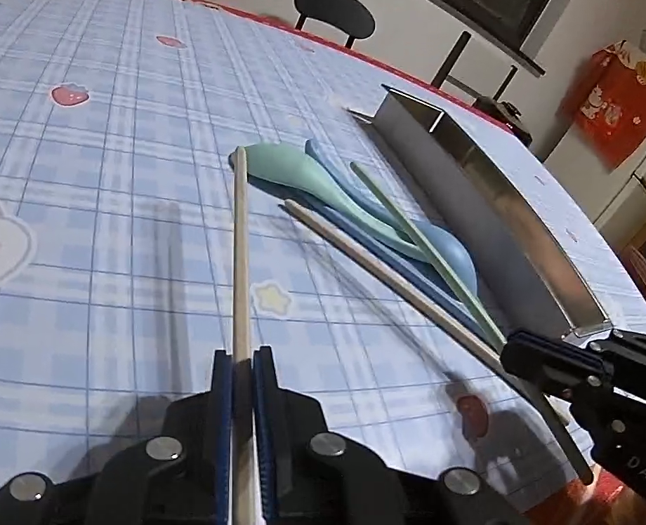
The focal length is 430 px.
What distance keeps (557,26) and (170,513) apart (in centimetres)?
219.2

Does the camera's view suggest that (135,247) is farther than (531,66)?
No

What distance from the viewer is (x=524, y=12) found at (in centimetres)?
161.9

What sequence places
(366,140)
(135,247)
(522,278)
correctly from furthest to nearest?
(366,140) → (522,278) → (135,247)

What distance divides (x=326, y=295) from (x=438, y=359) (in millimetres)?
70

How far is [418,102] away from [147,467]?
0.423m

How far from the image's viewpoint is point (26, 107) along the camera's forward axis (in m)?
0.191

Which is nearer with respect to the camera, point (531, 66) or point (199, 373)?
point (199, 373)

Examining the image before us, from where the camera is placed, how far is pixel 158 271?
166 mm

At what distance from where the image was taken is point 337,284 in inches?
8.55

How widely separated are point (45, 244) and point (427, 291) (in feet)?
0.665

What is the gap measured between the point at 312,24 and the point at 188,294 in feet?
4.333

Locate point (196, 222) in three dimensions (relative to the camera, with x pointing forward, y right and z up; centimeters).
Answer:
(19.7, -5.9, 1.9)

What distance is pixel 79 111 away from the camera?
211 millimetres

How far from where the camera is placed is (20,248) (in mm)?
137

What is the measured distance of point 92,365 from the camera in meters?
0.125

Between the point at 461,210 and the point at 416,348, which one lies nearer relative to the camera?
the point at 416,348

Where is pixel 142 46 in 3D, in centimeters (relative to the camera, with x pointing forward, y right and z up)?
(31.0, -14.5, 18.5)

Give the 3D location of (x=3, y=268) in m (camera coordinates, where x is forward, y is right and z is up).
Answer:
(0.127, -0.116, -0.003)

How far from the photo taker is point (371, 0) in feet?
4.181

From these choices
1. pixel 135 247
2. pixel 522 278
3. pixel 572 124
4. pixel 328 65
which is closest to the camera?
pixel 135 247

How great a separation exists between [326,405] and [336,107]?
1.035 ft

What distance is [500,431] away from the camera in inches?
8.05
